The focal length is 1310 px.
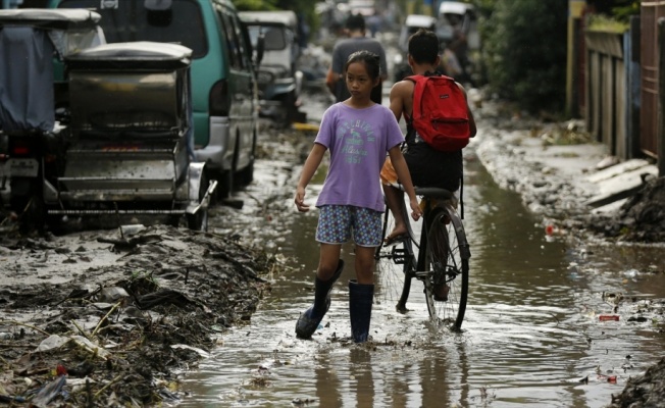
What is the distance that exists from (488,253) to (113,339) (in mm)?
4846

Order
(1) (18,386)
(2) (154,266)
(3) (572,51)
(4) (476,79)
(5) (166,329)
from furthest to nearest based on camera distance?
(4) (476,79)
(3) (572,51)
(2) (154,266)
(5) (166,329)
(1) (18,386)

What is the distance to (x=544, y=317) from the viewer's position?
8.39m

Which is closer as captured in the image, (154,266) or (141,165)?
(154,266)

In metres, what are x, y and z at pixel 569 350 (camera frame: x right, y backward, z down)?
(1.33, -7.36, 0.82)

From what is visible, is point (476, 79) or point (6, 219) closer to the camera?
point (6, 219)

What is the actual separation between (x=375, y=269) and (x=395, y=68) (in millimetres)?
27954

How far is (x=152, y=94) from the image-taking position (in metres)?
11.5

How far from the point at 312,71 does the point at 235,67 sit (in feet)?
72.5

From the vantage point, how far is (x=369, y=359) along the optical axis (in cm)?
714

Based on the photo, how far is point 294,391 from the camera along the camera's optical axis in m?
6.40

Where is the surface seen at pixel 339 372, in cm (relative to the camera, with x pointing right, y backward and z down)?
(3, -683, 88)

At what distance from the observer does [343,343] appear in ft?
24.8

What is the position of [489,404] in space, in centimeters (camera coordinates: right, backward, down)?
(73, -612, 93)

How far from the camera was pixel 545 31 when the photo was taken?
27.3 metres

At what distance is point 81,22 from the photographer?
11.1 m

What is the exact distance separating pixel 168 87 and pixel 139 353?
5.03 metres

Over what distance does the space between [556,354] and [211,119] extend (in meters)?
6.66

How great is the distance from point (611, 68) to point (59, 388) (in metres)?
14.6

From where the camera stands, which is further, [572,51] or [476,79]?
[476,79]

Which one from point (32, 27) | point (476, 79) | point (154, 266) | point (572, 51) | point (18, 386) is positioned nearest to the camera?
point (18, 386)

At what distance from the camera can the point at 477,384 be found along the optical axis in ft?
21.5

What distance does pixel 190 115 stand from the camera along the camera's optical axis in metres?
11.8
